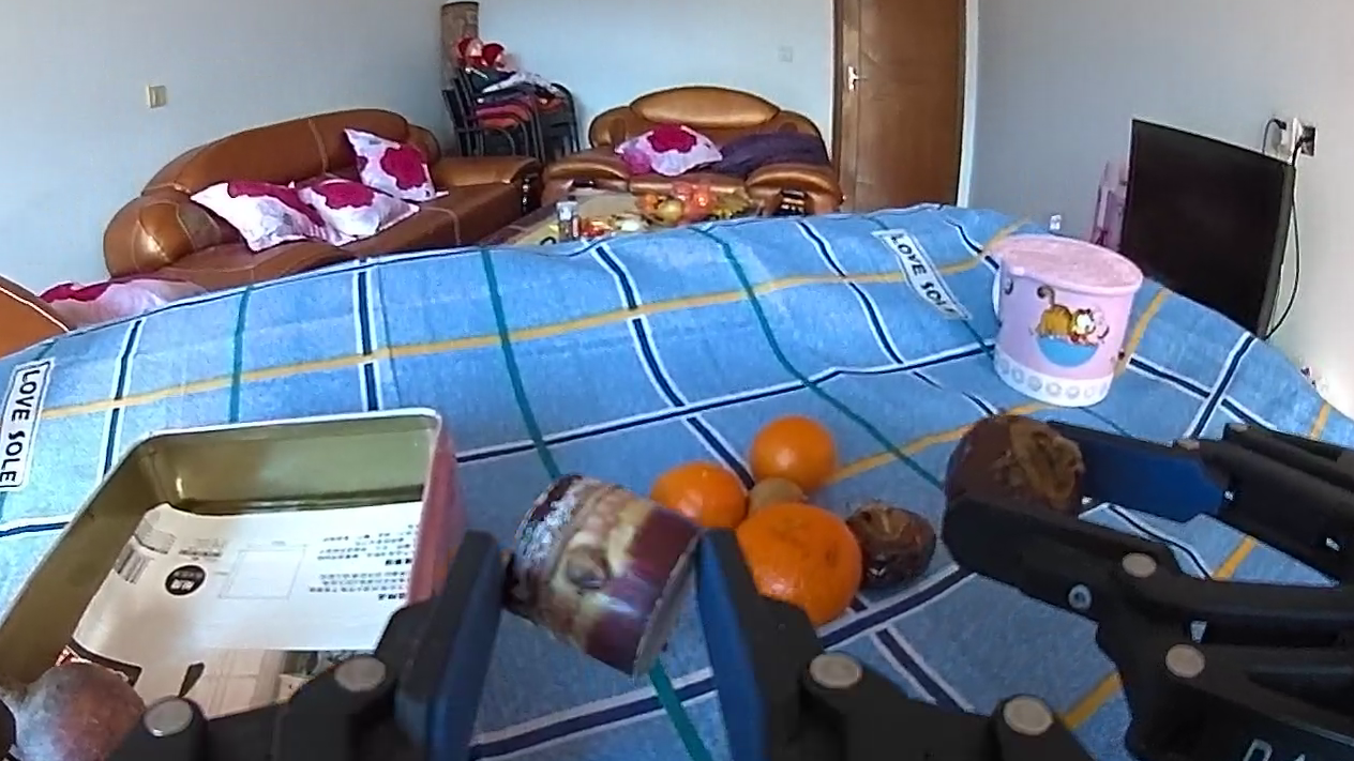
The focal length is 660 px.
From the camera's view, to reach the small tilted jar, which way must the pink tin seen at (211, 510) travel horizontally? right
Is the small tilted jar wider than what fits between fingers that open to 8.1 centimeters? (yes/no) no
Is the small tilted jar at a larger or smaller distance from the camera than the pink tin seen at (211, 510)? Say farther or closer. closer
